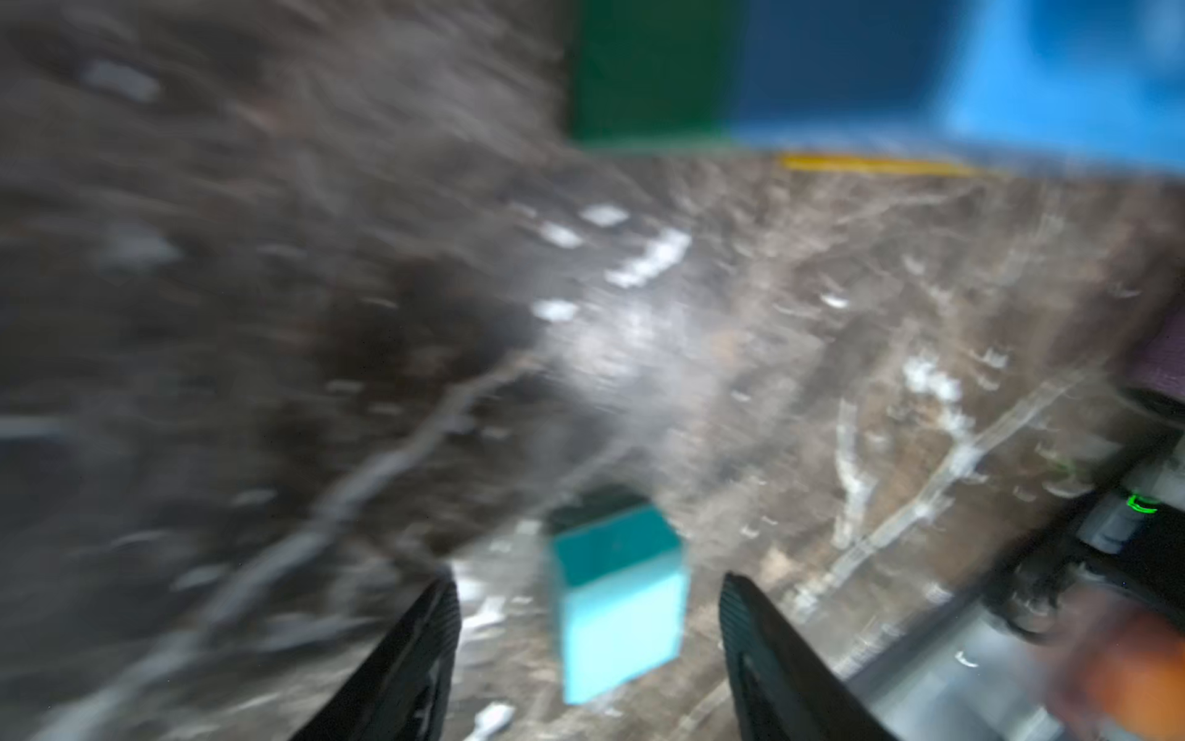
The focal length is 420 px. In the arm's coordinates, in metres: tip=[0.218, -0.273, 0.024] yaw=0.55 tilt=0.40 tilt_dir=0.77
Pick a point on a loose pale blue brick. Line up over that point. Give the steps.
Loose pale blue brick: at (618, 604)
Going straight down, the gripper lands at: (582, 594)
Gap right in the picture ~ 0.006 m
Gap up in the picture ~ 0.001 m
Picture right, in the arm's axes = (cos(yaw), sin(yaw)) = (cos(0.55), sin(0.55)) = (0.853, 0.523)
Picture up, in the arm's axes = (-sin(yaw), cos(yaw)) = (-0.523, 0.853)
Move = gap right * picture right + gap up * picture up = 0.006 * (0.853, 0.523) + 0.001 * (-0.523, 0.853) = (0.005, 0.004) m
Target = tip + move = (0.218, -0.273) + (0.005, 0.004) = (0.223, -0.269) m
Distance to move = sqrt(0.005**2 + 0.004**2) = 0.006 m
Lined up before moving (within 0.02 m)? 0.006 < 0.02, so yes
